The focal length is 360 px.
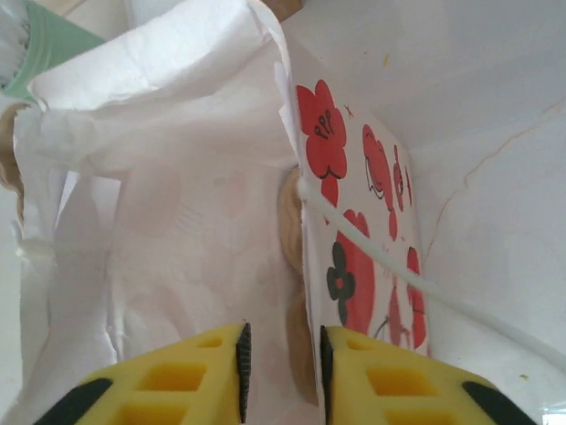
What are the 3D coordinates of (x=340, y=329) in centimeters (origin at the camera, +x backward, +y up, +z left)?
(-8.6, -2.8, -1.4)

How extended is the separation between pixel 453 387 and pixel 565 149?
0.287 meters

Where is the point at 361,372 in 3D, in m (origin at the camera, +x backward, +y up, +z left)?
(-0.067, -0.030, -0.015)

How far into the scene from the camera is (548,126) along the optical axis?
27.6 centimetres

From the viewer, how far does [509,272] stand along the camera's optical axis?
0.282 metres

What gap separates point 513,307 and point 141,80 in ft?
0.989

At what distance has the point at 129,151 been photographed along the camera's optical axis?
0.629 feet

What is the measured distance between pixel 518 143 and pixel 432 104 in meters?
0.076

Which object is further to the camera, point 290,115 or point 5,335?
point 5,335

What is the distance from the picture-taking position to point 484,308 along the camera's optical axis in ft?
0.947

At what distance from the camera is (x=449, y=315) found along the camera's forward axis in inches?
11.82

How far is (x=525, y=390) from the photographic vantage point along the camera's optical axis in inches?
10.73

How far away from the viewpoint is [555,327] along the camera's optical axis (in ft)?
0.873

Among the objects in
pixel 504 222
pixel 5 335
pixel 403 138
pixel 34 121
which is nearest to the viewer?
pixel 34 121

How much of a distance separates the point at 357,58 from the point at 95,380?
0.357m

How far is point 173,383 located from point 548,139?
0.318 metres

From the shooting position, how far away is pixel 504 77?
0.292 m

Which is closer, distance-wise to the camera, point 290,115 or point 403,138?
point 290,115

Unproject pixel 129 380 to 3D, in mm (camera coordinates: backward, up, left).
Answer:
(-64, -30, 28)

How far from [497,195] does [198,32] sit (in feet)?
0.879

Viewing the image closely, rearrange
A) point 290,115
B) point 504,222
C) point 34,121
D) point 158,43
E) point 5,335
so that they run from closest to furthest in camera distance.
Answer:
point 290,115 < point 158,43 < point 34,121 < point 504,222 < point 5,335

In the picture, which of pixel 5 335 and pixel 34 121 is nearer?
pixel 34 121

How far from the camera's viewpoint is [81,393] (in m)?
0.060
